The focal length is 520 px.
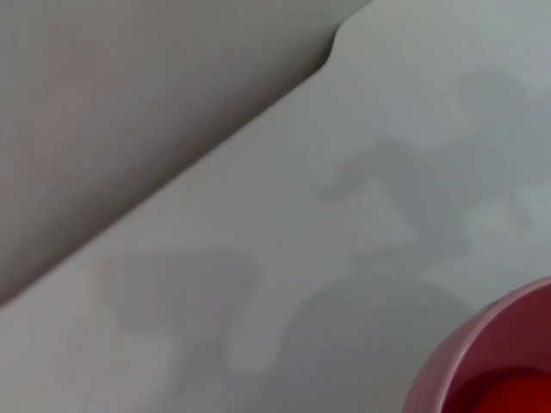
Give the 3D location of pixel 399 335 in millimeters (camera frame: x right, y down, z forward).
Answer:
(83, 80, 335)

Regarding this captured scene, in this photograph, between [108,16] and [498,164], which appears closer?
[108,16]

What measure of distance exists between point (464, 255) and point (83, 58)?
27.2 centimetres

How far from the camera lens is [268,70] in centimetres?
43.6

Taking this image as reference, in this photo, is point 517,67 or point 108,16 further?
point 517,67

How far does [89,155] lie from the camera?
35.0 cm

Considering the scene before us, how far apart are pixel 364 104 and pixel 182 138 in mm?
149

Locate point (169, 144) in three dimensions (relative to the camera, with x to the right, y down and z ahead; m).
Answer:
(-0.078, -0.049, 0.405)

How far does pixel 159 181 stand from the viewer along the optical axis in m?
0.428

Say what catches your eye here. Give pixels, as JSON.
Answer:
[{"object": "orange", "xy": [508, 397]}]

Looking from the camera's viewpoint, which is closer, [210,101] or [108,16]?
[108,16]

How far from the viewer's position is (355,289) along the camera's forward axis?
13.76 inches

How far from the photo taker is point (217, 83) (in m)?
0.399

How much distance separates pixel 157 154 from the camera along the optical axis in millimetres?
403

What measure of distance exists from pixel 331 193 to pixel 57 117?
0.625 ft

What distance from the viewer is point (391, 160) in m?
0.398

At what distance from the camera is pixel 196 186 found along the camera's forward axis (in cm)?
38.9
